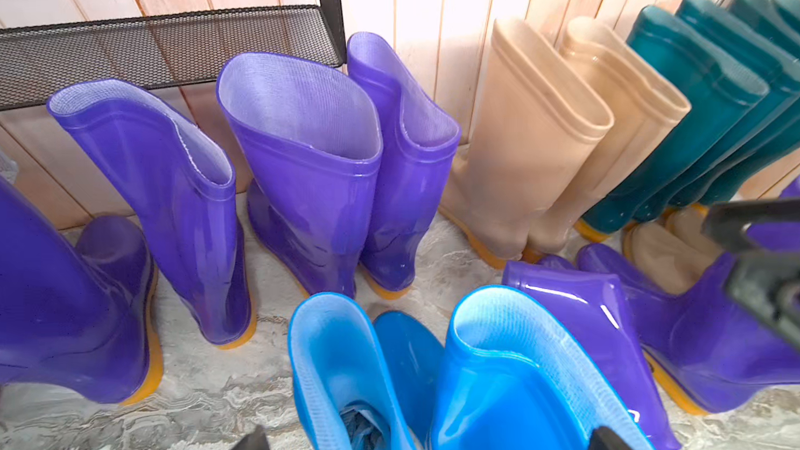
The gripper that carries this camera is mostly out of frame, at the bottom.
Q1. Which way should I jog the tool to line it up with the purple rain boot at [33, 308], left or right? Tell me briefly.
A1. Hmm, left.

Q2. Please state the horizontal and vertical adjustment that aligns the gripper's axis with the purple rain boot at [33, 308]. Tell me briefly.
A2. The gripper should go 0.300 metres left and 0.080 metres down.

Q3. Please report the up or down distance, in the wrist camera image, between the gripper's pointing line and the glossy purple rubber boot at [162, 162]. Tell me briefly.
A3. Looks like 0.006 metres up.

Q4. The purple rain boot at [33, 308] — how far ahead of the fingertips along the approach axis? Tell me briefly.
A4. It's 0.161 metres.

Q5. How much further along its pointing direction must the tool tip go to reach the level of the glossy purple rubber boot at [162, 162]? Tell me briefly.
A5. Around 0.231 metres forward.

